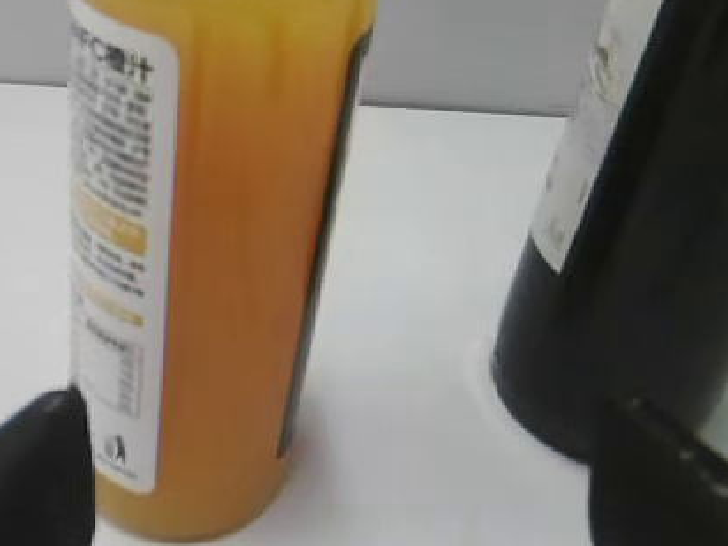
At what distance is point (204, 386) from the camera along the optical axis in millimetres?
175

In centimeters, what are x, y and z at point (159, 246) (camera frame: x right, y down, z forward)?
(-3.7, -0.5, 15.5)

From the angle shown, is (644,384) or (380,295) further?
(380,295)

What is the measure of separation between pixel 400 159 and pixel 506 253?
0.220 feet

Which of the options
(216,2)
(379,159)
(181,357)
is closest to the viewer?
(216,2)

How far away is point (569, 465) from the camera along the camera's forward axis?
0.789 feet

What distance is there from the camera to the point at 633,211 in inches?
7.94

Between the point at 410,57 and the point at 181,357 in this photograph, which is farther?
the point at 410,57

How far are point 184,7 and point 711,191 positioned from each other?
0.122m

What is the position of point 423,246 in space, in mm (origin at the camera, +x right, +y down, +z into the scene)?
(21, -10, 311)

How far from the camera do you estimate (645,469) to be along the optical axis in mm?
104

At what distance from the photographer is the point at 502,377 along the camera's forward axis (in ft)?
0.823

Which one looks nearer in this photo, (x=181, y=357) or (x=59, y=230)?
(x=181, y=357)

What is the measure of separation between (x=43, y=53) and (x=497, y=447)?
0.249 meters

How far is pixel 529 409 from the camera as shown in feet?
0.796

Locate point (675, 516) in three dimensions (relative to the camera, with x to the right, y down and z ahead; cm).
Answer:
(3.4, 2.6, 9.7)

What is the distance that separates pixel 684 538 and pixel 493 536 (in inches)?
4.94

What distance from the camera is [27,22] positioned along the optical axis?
0.344 meters

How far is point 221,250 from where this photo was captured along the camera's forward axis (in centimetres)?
15.7

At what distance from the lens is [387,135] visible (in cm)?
37.3

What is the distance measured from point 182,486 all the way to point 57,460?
8.9 cm

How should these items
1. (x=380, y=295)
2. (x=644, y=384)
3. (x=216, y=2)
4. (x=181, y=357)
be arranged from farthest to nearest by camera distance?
(x=380, y=295), (x=644, y=384), (x=181, y=357), (x=216, y=2)

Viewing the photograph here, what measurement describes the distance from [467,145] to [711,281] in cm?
19.0
